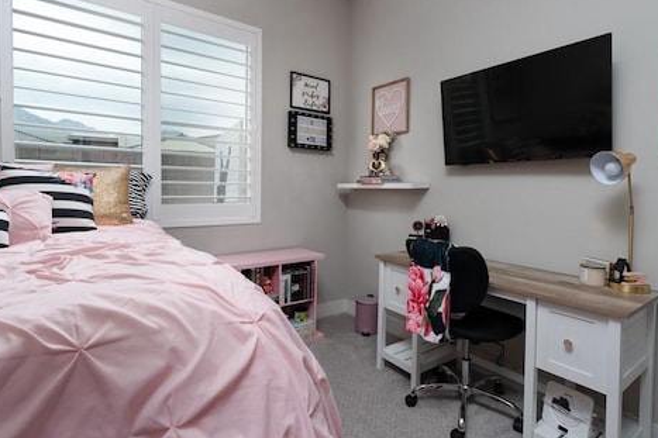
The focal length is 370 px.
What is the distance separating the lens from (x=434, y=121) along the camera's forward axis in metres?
2.62

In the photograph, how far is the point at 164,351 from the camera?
0.79 meters

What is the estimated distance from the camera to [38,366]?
707 mm

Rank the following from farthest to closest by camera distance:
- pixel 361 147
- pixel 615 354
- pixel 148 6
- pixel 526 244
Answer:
1. pixel 361 147
2. pixel 148 6
3. pixel 526 244
4. pixel 615 354

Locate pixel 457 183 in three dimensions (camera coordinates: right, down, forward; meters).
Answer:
(0.89, -0.25, 2.49)

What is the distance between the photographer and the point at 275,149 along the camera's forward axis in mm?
3086

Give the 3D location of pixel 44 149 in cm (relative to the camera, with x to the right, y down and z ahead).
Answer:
(-164, -41, 226)

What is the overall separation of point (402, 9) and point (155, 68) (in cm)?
188

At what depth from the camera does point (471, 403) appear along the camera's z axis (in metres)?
2.06

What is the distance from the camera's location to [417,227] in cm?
259

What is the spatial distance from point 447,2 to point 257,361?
8.65 ft

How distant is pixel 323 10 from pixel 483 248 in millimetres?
2464

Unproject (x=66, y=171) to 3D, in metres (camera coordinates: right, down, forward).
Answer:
(-1.46, -0.28, 2.19)

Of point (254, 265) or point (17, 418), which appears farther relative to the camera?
point (254, 265)

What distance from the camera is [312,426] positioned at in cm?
85

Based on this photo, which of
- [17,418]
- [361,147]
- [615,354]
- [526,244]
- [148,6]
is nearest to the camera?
[17,418]

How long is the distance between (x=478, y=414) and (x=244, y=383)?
163cm

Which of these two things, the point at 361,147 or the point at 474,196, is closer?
the point at 474,196

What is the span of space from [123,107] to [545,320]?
2686 mm

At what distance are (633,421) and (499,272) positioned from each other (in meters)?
0.86

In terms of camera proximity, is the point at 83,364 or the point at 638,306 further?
the point at 638,306

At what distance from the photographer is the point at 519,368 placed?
2.18 metres

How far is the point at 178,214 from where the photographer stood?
2.72 meters
